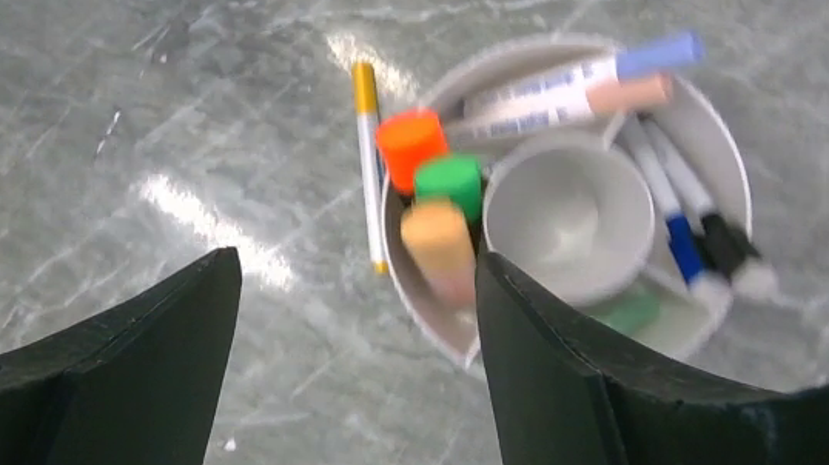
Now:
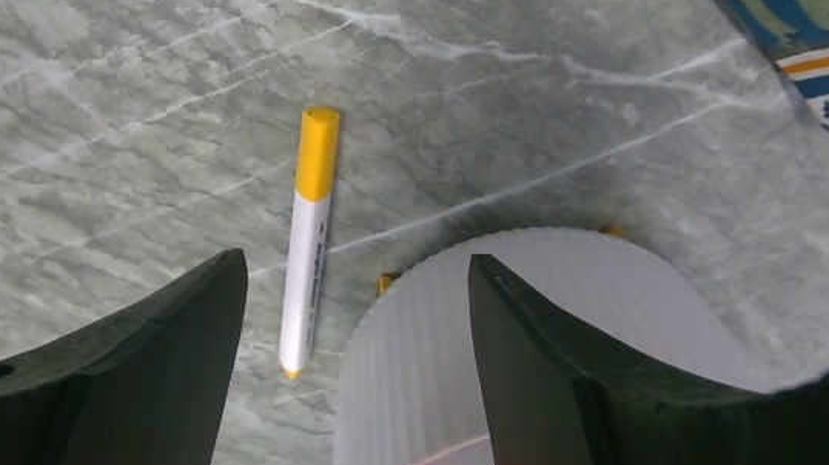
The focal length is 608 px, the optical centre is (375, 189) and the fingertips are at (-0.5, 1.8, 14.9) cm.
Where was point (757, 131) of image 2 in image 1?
[627, 9]
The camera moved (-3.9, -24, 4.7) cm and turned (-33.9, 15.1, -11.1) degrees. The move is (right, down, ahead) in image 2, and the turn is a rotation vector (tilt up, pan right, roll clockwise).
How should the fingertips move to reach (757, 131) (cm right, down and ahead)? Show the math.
Match in image 1: (627, 9)
Lens distortion: small
With the camera's turn undone = (627, 9) rotated by (33.9, -15.1, 11.1) degrees = (597, -421)
Disparity in y = -421 − 131 = -552 px
Pixels from centre = -421 − 189 = -610 px
Depth = (focal length × move down − pixels from centre × move ahead) ÷ disparity = (608 × (-24) − (-610) × 4.7) ÷ (-552) = (-14592 − (-2867)) ÷ (-552) = -11725 ÷ (-552) = 21.2 cm
Right of the camera ≈ 13.5 cm
Down from the camera ≈ -2.0 cm
From the fingertips = (right, down, depth) − fingertips = (13.5, -2.0, 21.2) − (-0.5, 1.8, 14.9) = (14.0, -3.8, 6.3) cm
Is that point where the fingertips would close? no
